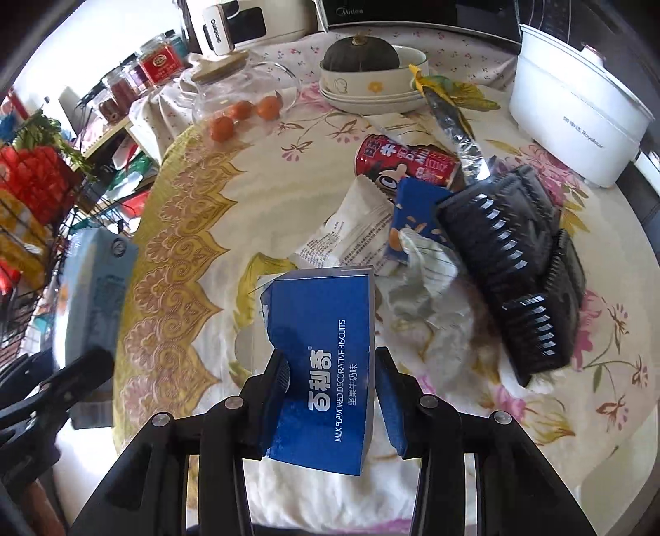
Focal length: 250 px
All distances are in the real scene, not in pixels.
As the crow flies, the point at 154,360 to the point at 422,178 is 0.283 m.
The Euclidean distance from the point at 176,332 to the point at 253,144 measures 0.258 m.
Given the point at 253,144 and the point at 202,327, the farther one from the lens is the point at 253,144.
